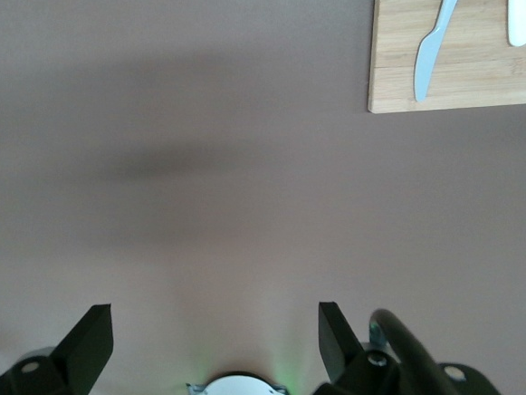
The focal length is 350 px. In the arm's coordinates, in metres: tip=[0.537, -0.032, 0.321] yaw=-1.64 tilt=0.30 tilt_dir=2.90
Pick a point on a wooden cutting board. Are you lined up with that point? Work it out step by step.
Wooden cutting board: at (399, 53)
Where the gripper would land: (240, 128)
Gap right in the picture ≈ 0.186 m
Gap up in the picture ≈ 0.092 m
Picture right, in the arm's axes = (cos(yaw), sin(yaw)) = (cos(-1.64), sin(-1.64)) = (-0.069, -0.998)
Picture up, in the arm's axes = (-sin(yaw), cos(yaw)) = (0.998, -0.069)
Move = gap right · picture right + gap up · picture up = 0.186 · (-0.069, -0.998) + 0.092 · (0.998, -0.069) = (0.079, -0.192) m
New position = tip + move = (0.537, -0.032) + (0.079, -0.192) = (0.616, -0.224) m
Distance to move = √(0.079² + (-0.192)²) = 0.208 m
Lined up (within 0.02 m)? 0.208 ≥ 0.02, so no
